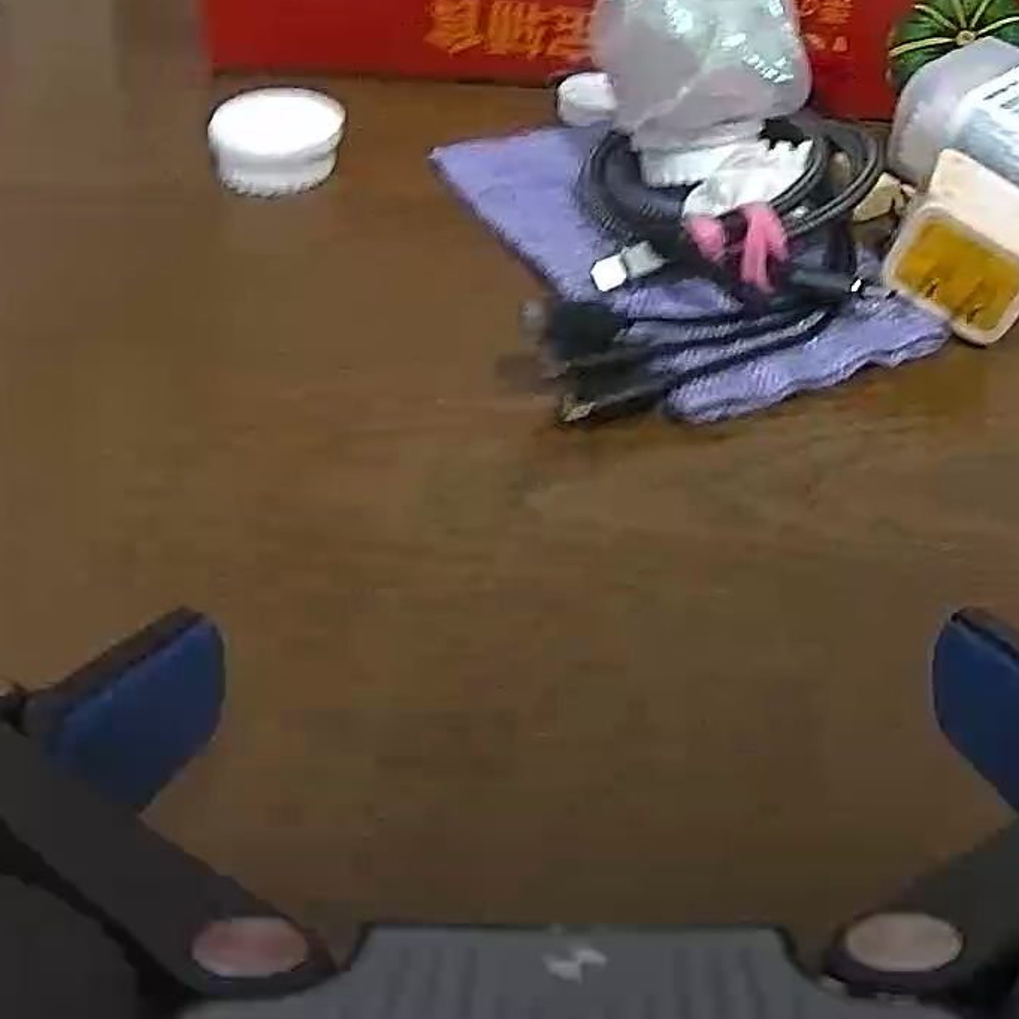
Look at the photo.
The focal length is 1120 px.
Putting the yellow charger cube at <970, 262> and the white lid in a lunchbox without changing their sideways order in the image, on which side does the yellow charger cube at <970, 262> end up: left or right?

Right

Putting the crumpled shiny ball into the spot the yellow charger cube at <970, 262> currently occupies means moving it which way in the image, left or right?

Right

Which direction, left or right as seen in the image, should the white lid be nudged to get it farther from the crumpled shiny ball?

Left

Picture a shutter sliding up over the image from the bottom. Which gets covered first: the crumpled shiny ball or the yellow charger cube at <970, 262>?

The yellow charger cube

